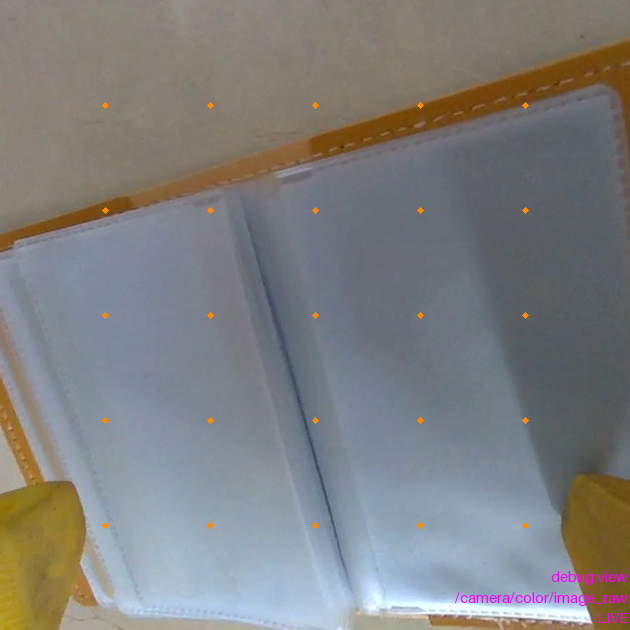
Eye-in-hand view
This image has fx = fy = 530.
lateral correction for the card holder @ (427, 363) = right
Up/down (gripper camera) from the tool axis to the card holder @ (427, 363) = up
